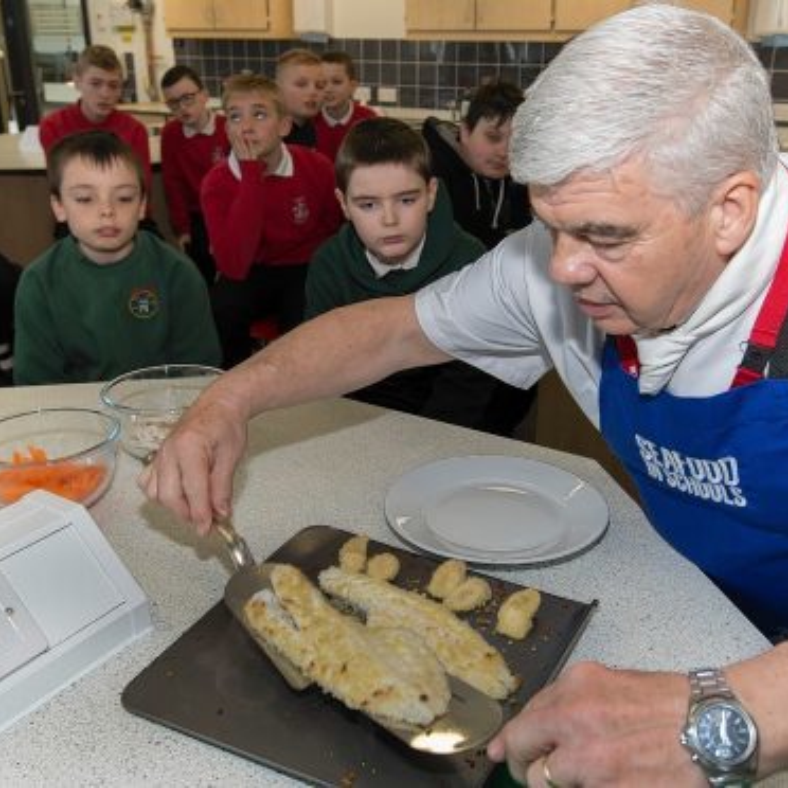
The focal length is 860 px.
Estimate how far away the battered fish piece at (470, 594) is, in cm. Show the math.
Endpoints: (451, 610), (487, 581)
Physical span ≈ 5.0 cm
Apparent span = √((487 − 451)² + (610 − 581)²) = 46 px
Distance = focal length × physical span ÷ apparent span = 860 × 5.0 ÷ 46 = 93.5 cm
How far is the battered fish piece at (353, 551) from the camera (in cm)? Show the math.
Endpoints: (357, 534), (357, 573)
Physical span ≈ 4.5 cm
Apparent span = 573 − 534 = 39 px
Distance = focal length × physical span ÷ apparent span = 860 × 4.5 ÷ 39 = 99.2 cm
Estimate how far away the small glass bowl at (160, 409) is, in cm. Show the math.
Endpoints: (209, 365), (132, 456)
Physical span ≈ 18.3 cm
Apparent span = √((209 − 132)² + (456 − 365)²) = 119 px
Distance = focal length × physical span ÷ apparent span = 860 × 18.3 ÷ 119 = 132.3 cm
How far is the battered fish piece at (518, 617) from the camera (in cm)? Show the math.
Endpoints: (527, 588), (509, 638)
Physical span ≈ 5.4 cm
Apparent span = √((527 − 509)² + (638 − 588)²) = 53 px
Distance = focal length × physical span ÷ apparent span = 860 × 5.4 ÷ 53 = 87.6 cm
